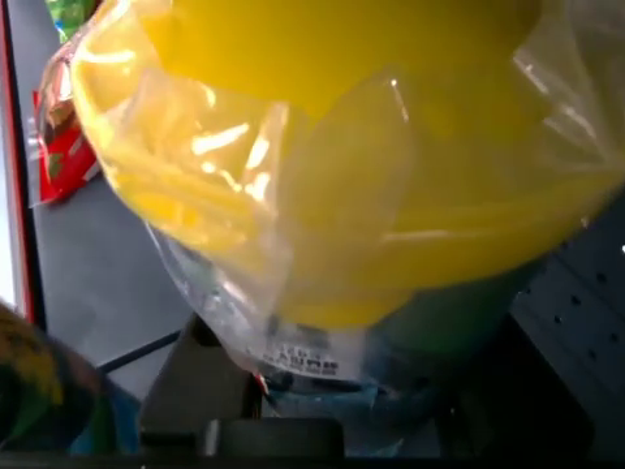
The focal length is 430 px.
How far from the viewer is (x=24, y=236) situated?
33.3 cm

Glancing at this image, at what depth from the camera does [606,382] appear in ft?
0.791

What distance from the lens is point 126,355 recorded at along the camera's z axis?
0.268 metres

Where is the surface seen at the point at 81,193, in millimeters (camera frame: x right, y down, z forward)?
(-197, -35, 359)

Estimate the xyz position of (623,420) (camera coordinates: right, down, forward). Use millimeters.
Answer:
(167, 100, 235)

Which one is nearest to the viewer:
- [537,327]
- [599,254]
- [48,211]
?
[599,254]

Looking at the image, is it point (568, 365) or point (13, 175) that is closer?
point (568, 365)

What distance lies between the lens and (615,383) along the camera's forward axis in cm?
23.6

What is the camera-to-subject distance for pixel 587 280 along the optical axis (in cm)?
22.8

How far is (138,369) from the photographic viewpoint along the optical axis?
262 mm

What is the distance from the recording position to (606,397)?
242 millimetres

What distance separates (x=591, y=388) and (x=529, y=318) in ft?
0.163

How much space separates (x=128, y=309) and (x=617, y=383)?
296mm

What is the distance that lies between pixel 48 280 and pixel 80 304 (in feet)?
0.116

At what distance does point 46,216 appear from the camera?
34.3 centimetres

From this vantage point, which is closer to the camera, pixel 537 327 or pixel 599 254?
pixel 599 254

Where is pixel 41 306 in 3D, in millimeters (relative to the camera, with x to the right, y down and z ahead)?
(-189, 51, 293)

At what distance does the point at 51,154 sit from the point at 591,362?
0.405 m

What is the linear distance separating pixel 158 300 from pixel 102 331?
0.130 ft

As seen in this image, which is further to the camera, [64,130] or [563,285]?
[64,130]

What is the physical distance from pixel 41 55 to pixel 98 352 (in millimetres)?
439

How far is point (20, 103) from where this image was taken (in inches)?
17.80

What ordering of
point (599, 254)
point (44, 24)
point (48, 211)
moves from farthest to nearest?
point (44, 24), point (48, 211), point (599, 254)
